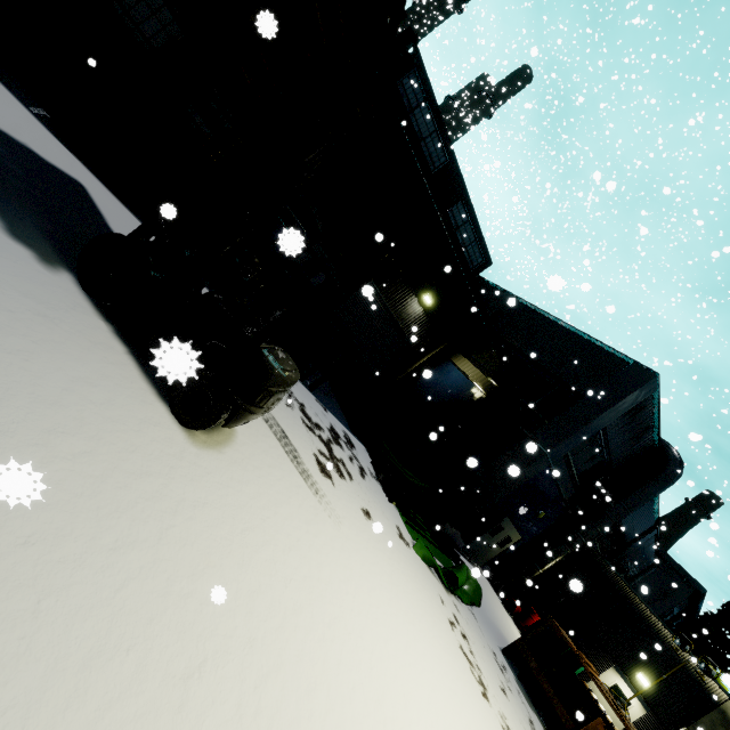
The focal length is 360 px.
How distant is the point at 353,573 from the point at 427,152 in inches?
700

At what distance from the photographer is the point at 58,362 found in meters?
2.93

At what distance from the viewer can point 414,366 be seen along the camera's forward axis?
19.2 meters

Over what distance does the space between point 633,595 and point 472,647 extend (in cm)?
1295

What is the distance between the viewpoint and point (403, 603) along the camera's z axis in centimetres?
617

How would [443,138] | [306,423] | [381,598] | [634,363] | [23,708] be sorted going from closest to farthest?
[23,708] < [381,598] < [306,423] < [634,363] < [443,138]

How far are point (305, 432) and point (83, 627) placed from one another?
552 cm

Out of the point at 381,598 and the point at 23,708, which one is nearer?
the point at 23,708

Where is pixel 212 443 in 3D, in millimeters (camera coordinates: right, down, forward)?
(-1737, 891, 4164)

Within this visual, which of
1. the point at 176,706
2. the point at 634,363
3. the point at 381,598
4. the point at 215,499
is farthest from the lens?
the point at 634,363

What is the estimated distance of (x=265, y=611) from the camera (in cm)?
316

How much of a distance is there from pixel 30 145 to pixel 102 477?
5.19m

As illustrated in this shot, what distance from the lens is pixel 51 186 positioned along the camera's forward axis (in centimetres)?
474

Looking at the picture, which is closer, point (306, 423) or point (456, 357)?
point (306, 423)

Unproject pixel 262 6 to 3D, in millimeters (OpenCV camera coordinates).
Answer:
(-935, -3286, 3344)

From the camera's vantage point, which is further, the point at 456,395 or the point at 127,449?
the point at 456,395

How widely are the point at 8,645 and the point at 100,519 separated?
811 mm

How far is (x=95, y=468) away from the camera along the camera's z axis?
8.51ft

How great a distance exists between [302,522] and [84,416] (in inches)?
116

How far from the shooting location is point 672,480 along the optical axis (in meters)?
17.1

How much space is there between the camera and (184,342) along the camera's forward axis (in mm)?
3840

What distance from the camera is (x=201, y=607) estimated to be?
2.64 m

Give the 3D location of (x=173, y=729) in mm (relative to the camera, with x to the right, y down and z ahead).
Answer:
(-1042, 1987, 1990)
